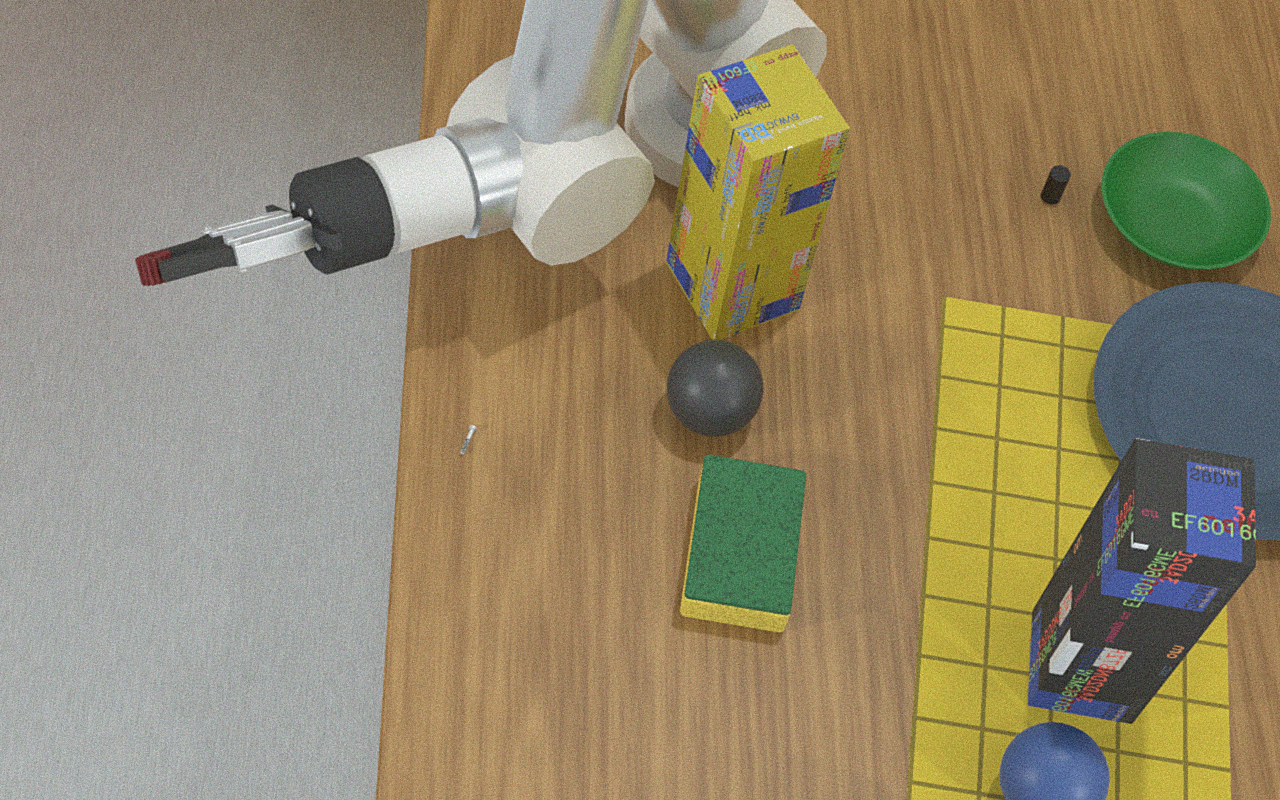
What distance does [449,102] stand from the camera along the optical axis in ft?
4.891

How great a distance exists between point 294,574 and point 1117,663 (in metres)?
1.142

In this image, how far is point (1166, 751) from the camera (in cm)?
125.8

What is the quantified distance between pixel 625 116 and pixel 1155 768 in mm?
613

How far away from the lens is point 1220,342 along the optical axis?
1428mm

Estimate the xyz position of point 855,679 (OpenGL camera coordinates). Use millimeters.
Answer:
(140, -182, -1267)

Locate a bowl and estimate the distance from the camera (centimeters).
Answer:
[1186,200], 149.9 centimeters

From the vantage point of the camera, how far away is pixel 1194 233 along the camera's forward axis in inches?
58.37

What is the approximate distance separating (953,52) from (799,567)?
19.30 inches

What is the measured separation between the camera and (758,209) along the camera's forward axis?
1272 mm

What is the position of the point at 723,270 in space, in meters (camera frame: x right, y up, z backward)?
(0.057, 0.088, -1.330)

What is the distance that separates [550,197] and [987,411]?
35.6 cm

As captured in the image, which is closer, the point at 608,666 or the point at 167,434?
the point at 608,666

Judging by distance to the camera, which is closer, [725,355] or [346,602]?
[725,355]

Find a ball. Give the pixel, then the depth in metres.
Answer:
(714, 388), 1.302 metres

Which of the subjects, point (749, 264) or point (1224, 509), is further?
point (749, 264)

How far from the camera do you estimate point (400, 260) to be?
7.718 ft

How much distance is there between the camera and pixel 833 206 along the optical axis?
1471 millimetres

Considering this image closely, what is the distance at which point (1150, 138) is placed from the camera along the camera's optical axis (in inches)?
58.92
